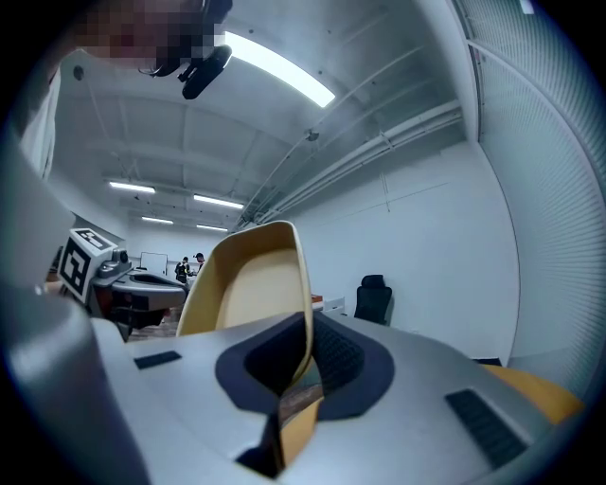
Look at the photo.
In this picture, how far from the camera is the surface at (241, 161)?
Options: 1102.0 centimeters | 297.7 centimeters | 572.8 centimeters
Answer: 297.7 centimeters
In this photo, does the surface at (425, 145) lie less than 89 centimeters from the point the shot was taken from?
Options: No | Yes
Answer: No
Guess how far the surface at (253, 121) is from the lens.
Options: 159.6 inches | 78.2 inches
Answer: 78.2 inches
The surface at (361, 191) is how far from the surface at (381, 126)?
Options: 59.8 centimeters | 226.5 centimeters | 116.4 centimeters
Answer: 116.4 centimeters
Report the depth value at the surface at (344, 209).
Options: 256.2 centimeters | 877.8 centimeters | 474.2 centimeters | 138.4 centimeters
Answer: 256.2 centimeters
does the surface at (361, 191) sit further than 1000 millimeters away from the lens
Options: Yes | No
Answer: Yes
